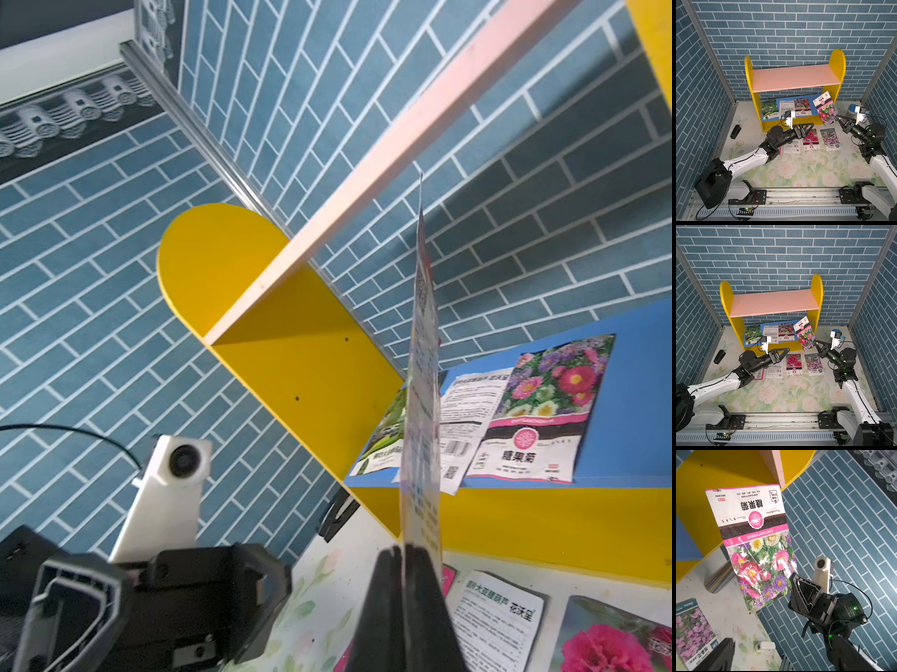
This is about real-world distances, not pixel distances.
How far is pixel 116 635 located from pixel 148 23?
94.0 cm

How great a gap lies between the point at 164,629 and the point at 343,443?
1.180 feet

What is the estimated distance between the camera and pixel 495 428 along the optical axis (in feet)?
1.239

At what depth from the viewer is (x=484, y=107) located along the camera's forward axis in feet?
1.494

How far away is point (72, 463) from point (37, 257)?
33.9 centimetres

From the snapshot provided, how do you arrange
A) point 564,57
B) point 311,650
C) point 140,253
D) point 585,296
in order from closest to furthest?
point 564,57, point 585,296, point 311,650, point 140,253

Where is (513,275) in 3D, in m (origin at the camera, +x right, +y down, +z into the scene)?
(0.287, -0.090, 0.570)

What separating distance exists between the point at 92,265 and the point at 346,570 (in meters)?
0.691

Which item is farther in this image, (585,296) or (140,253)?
(140,253)

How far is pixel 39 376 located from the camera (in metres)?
0.724

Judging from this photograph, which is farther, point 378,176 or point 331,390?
point 331,390

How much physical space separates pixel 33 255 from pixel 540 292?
859mm

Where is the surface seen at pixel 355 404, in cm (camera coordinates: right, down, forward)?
(3.8, 10.3, 60.7)

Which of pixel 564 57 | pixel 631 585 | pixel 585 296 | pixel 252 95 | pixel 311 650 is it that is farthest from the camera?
pixel 252 95

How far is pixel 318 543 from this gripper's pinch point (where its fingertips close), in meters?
0.759

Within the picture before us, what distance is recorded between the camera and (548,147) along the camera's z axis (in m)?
0.428

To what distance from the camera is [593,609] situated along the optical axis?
0.314m

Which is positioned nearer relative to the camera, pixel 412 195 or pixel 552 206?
pixel 552 206

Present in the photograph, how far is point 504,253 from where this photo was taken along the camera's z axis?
55.9 centimetres

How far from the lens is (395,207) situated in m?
0.655

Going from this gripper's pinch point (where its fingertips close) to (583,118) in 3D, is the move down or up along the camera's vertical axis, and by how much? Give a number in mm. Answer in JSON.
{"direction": "up", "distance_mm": 277}

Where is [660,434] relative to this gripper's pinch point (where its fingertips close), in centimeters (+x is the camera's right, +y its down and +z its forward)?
(22.3, 1.3, 15.0)

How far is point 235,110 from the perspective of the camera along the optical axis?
79.0 centimetres

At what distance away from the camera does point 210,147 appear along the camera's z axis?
0.892 meters

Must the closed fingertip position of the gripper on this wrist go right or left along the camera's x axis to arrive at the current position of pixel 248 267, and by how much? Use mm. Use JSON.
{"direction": "left", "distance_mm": 135}

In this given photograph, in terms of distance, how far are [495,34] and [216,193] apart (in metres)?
0.835

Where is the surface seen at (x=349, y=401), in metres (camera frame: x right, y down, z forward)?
(0.027, 0.098, 0.603)
